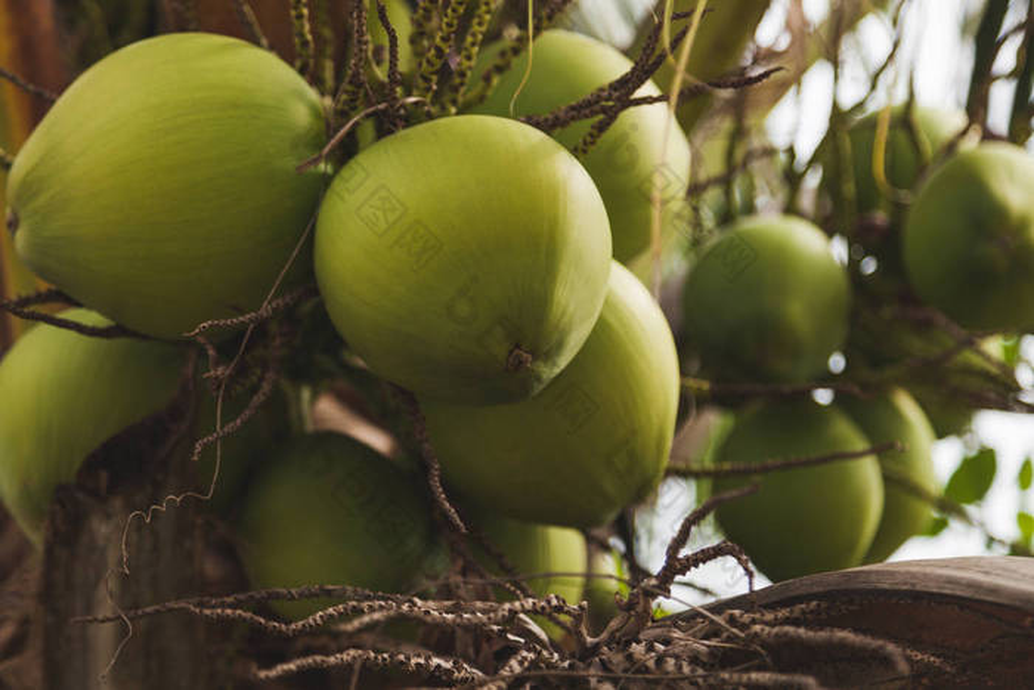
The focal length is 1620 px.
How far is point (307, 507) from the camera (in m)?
1.16
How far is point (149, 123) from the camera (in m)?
1.02
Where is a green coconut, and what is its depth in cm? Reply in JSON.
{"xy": [463, 257], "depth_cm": 97.0}
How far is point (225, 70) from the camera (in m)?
1.05
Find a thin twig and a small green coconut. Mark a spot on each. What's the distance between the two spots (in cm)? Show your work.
Thin twig: pixel (777, 464), depth ≈ 117.9 cm
Small green coconut: pixel (575, 426), depth ≈ 107.8 cm
Gap across the image ≈ 15.5 cm
Depth gap = 117.9 - 107.8 = 10.1 cm
Total distance = √(gap across the image² + depth gap²) = √(15.5² + 10.1²) = 18.5 cm
